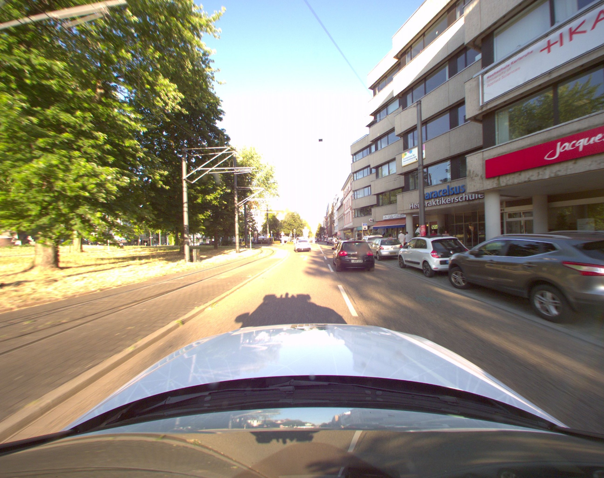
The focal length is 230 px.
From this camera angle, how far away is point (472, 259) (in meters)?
6.03

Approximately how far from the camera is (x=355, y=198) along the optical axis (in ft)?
160

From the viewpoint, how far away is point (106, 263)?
42.7 ft

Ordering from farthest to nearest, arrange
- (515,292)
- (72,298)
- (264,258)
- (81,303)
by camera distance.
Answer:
(264,258), (72,298), (81,303), (515,292)

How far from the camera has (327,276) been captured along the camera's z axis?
9086 mm

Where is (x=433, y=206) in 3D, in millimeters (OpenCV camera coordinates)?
(10726, -2627, 19084)

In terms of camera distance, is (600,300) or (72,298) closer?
(600,300)

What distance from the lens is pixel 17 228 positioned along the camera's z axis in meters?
8.82

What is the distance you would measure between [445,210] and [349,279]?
1750cm

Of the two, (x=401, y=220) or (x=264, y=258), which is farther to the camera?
(x=401, y=220)

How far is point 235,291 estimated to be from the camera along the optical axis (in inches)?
272

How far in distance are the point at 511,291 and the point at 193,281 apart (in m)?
9.43

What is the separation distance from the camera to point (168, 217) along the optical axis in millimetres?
18815

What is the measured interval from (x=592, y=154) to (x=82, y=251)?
30744 millimetres

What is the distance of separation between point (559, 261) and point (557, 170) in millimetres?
8004

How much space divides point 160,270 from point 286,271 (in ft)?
19.6

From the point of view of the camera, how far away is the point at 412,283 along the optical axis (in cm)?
753

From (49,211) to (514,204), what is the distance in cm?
2482

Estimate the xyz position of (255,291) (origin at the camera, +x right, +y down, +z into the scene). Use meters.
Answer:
(-1.49, 1.57, 6.67)

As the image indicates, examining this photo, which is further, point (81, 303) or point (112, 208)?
point (112, 208)

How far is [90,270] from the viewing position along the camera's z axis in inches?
376

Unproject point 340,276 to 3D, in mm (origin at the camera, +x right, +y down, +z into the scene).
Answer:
(1371, 1528, 9085)

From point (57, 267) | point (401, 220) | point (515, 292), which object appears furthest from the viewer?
point (401, 220)
